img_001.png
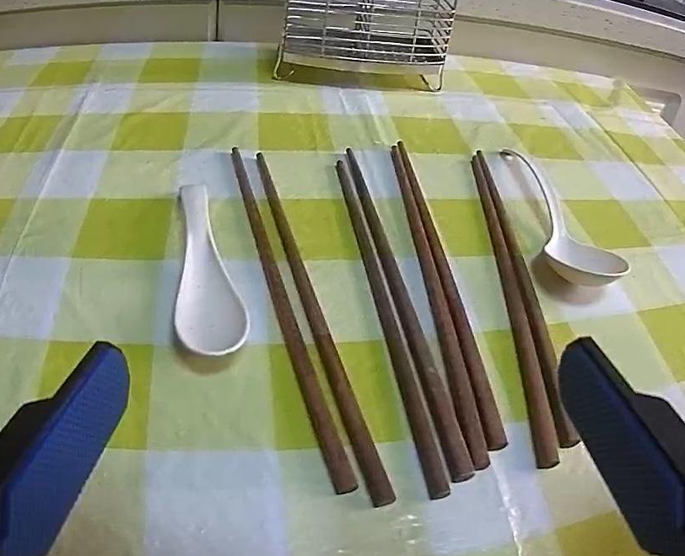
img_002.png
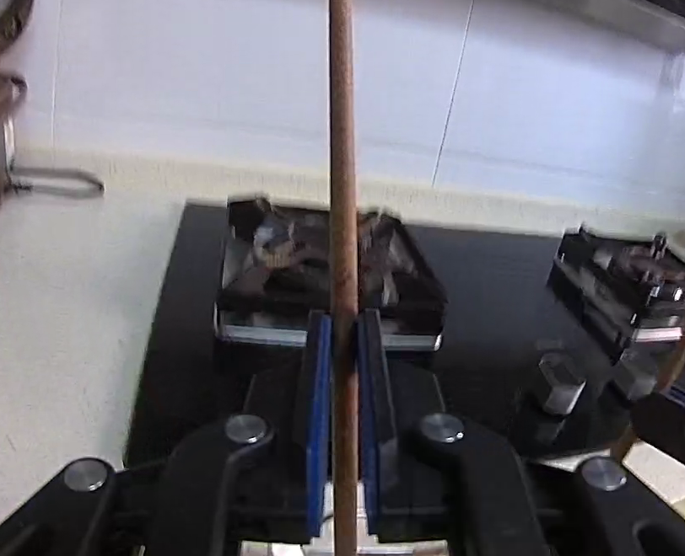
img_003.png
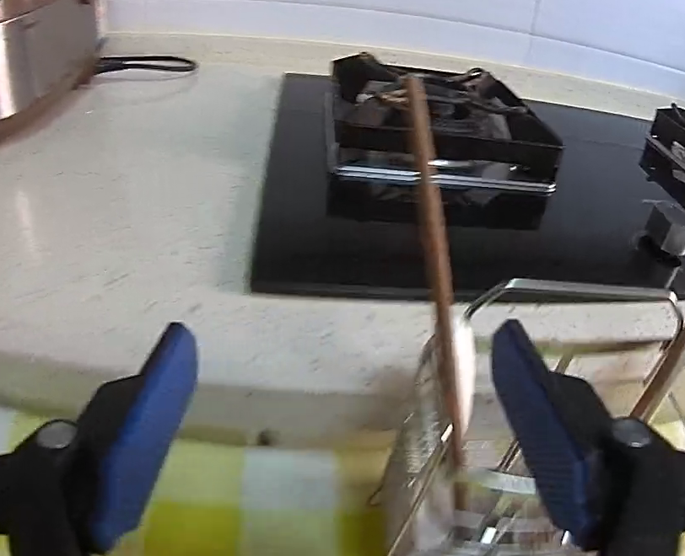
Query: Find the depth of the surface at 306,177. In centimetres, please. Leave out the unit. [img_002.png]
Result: 77.4
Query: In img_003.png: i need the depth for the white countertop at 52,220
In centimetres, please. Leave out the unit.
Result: 34.9
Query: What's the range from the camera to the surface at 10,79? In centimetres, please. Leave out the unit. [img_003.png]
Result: 39.6
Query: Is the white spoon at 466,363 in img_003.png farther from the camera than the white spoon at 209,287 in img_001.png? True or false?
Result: False
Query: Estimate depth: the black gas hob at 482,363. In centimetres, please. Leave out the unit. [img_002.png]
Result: 48.2
